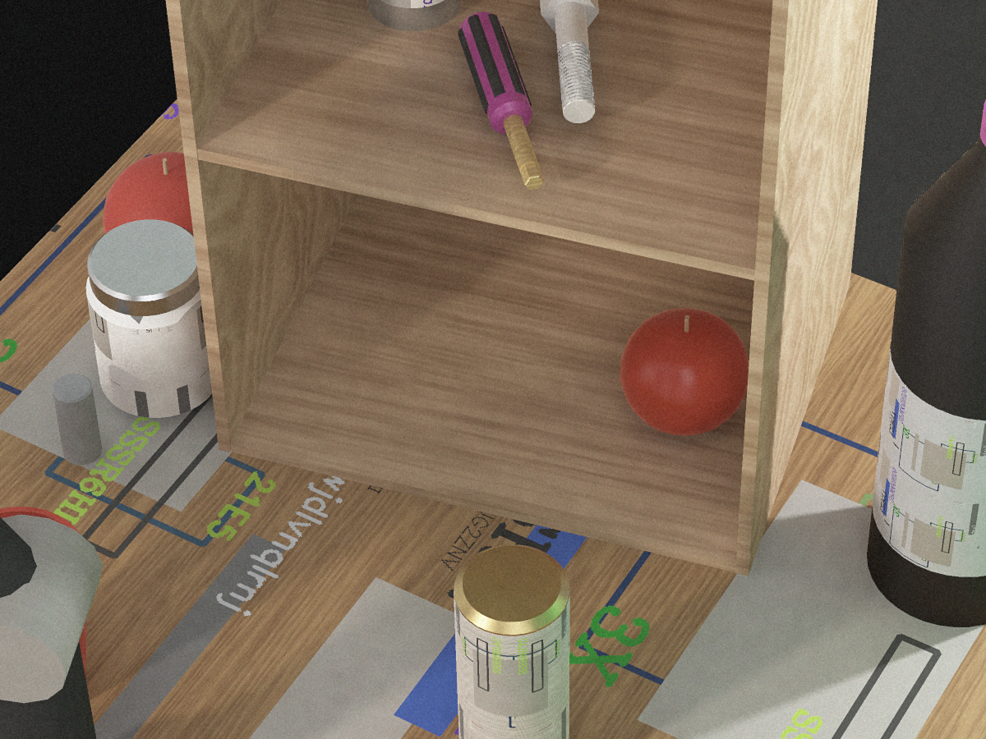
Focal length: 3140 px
Is the bolt located at (573, 54) at a shallower depth than the spot at (73, 37)? Yes.
Give me the depth of the jar located at (148, 319). About 1.63 metres.
From where this photo was taken, how far away is the screwdriver located at (500, 88)? About 1.50 metres.
Is the spot at (725, 287) set back farther from the camera than the spot at (57, 535)? Yes.
Is the gap between the camera and the cylinder located at (77, 419) smaller than 3.9 metres? Yes.
Estimate how far from the lens the spot at (486, 518) is. About 1.63 metres.
How much distance separates the camera from the spot at (530, 368)? About 1.70 metres.
